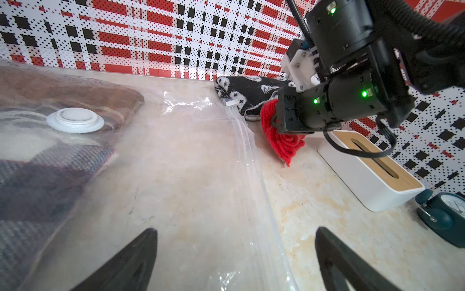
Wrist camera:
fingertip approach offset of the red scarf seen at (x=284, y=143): 8.9 inches
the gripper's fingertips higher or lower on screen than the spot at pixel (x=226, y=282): higher
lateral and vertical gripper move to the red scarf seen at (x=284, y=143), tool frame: 4.0 inches right / 2.3 inches down
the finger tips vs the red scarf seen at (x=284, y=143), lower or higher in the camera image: lower
